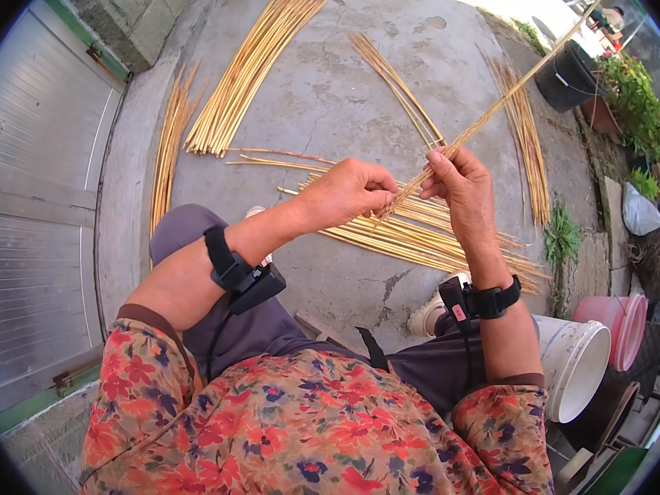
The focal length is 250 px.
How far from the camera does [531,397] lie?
17.5cm

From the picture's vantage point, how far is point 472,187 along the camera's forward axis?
0.760 feet

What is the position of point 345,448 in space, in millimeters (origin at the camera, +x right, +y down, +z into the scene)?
(12, 167, 162)

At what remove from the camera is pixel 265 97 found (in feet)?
2.316

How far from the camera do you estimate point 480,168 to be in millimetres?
232

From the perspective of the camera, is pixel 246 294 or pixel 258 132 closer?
pixel 246 294

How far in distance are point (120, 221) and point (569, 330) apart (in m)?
1.408

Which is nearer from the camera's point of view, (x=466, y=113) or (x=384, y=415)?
(x=384, y=415)

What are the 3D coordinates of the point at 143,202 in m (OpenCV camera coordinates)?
(-0.587, -0.138, 0.630)

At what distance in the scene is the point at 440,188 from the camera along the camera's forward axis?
28.5 cm

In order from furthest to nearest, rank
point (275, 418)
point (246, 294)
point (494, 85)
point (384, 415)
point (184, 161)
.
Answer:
point (494, 85)
point (184, 161)
point (246, 294)
point (384, 415)
point (275, 418)

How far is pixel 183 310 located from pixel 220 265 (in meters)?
0.065

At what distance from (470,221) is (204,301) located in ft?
0.943

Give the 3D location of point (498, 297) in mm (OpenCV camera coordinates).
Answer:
(188, 56, 234)

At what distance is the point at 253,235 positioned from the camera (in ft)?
0.763

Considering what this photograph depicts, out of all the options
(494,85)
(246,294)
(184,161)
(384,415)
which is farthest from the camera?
(494,85)

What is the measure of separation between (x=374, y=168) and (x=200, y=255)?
200 millimetres

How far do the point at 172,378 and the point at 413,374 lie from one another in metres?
0.358

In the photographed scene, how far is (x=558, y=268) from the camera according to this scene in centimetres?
72.0

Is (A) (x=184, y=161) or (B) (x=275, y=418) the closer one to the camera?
(B) (x=275, y=418)

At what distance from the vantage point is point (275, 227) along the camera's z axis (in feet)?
0.770

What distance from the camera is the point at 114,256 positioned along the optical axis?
61.8 cm

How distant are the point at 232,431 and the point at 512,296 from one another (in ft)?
1.009
